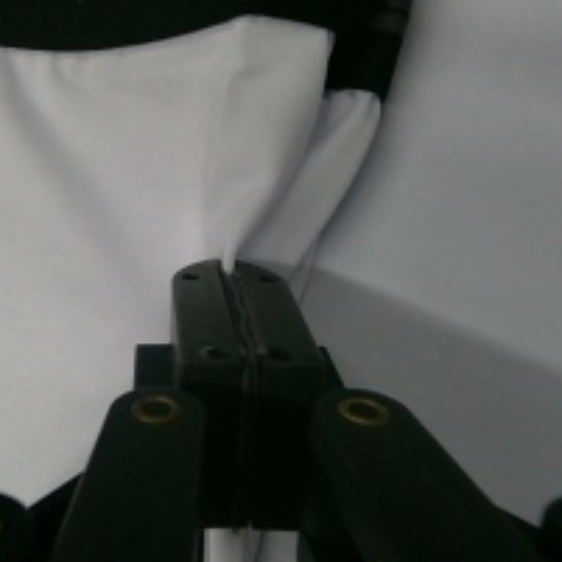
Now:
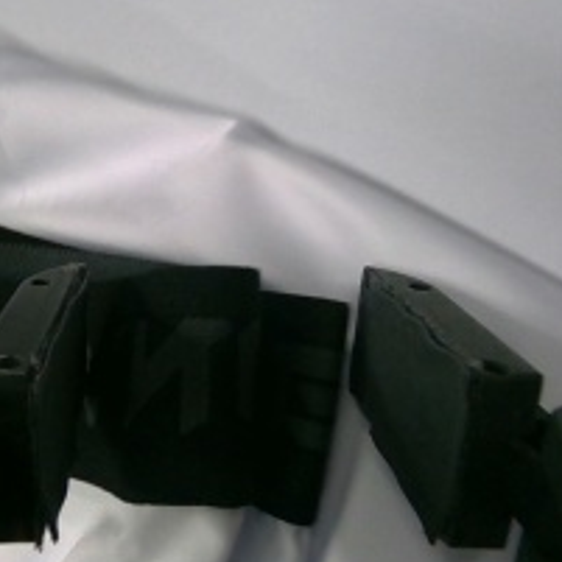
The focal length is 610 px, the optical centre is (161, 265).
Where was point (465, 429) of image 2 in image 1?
on the gripper
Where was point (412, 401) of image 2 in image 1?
on the gripper
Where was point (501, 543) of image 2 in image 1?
on the gripper
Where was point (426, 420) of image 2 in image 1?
on the gripper
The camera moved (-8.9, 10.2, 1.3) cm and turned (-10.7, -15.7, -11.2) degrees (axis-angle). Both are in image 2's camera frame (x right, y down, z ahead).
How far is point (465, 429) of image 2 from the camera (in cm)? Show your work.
Same point in image 1: it moves with the camera, so can't triangulate
Depth by eye ~ 6.7 cm
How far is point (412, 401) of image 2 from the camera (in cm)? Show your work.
Same point in image 1: it moves with the camera, so can't triangulate
Depth by eye ~ 7.7 cm
